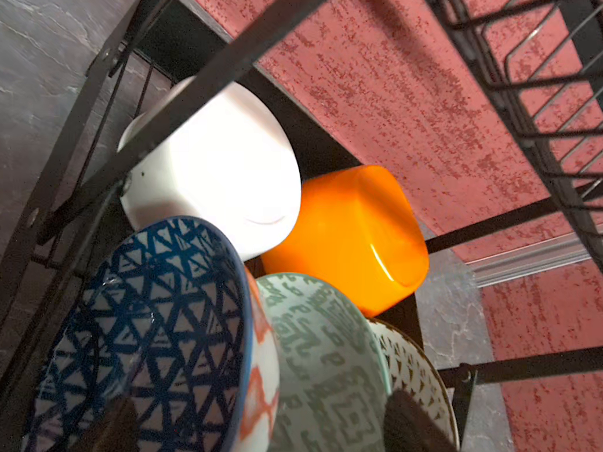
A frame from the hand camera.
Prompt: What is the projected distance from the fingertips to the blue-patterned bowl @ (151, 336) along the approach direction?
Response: Something like 7.6cm.

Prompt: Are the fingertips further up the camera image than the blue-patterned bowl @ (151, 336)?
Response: No.

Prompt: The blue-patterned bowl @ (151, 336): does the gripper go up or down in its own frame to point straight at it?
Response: Move down.

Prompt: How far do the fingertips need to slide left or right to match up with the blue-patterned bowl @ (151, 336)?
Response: Something like 4.8cm left.

